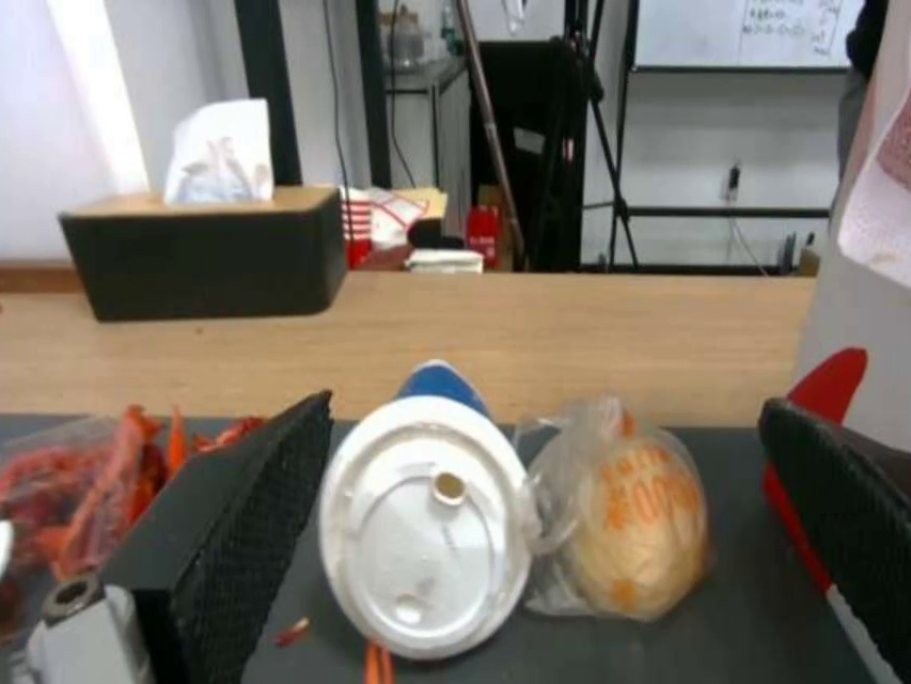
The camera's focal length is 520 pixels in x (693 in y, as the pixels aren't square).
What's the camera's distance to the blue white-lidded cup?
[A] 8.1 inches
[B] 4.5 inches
A
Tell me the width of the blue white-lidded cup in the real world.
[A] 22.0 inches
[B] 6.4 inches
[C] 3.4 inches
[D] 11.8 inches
C
